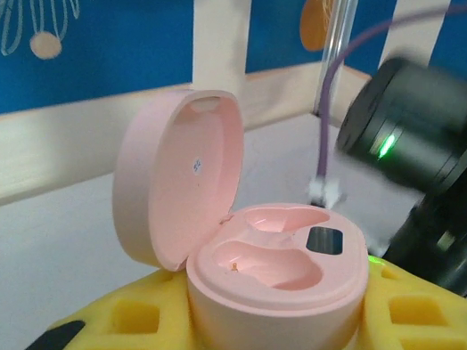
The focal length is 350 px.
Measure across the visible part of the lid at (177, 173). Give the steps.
Real span ≈ 3.7 cm
Endpoints: (156, 266), (196, 91)
Span in pixels = √((196 - 156)² + (266 - 91)²) = 180 px
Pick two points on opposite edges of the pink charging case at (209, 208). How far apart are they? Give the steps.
Real span ≈ 5.9 cm
Endpoints: (131, 125), (342, 349)
Span in pixels = √((342 - 131)² + (349 - 125)²) = 308 px
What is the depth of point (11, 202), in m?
0.53
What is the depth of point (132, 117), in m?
0.60
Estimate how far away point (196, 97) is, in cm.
7.7
